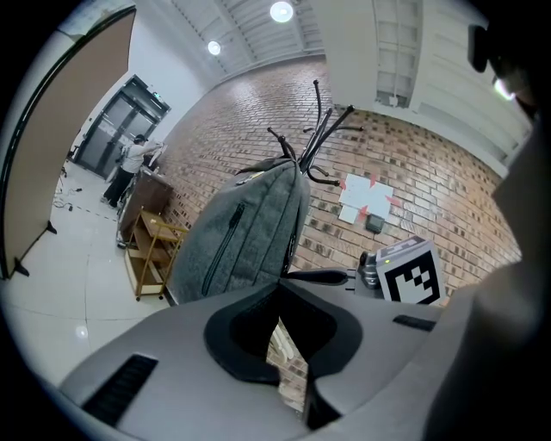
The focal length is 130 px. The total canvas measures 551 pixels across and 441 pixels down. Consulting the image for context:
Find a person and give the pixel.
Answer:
(133, 159)

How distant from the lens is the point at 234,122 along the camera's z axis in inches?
56.97

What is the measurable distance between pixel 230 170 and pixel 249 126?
65.1 centimetres

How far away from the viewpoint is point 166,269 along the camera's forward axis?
3.478 feet

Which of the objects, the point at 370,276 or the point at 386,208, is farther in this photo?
the point at 386,208

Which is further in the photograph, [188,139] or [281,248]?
[188,139]

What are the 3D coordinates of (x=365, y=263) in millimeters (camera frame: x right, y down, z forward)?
(114, 57, 143)

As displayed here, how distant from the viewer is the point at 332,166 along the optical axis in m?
0.795

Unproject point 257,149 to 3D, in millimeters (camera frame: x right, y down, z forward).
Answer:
(-165, -629, 1089)

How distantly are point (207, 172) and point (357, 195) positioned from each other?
1393mm

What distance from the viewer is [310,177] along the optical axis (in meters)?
0.413

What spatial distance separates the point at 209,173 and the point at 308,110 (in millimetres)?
1199

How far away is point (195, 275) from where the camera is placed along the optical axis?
7.43 inches

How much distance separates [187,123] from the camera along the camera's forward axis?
2389 millimetres

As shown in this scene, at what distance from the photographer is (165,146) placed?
2442mm

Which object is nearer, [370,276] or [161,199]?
[370,276]

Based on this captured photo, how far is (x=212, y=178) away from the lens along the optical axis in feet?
3.881

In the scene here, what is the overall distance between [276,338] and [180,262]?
0.681 meters
